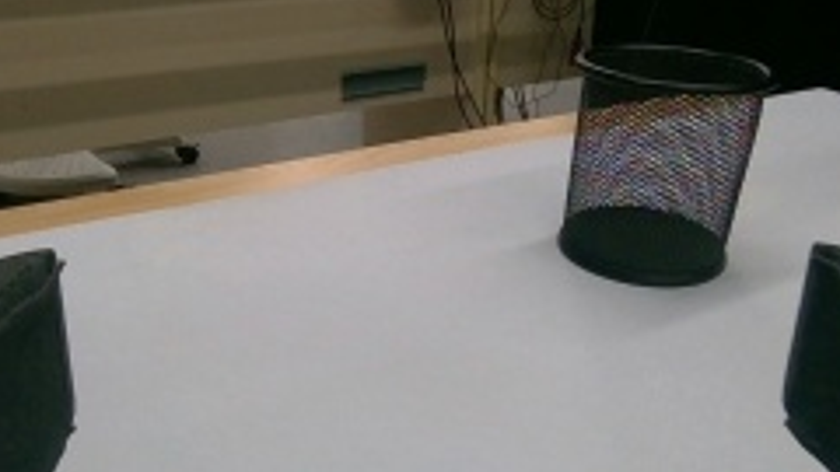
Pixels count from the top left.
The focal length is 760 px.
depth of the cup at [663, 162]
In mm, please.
approximately 336 mm
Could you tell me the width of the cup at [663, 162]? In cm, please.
approximately 7.7 cm
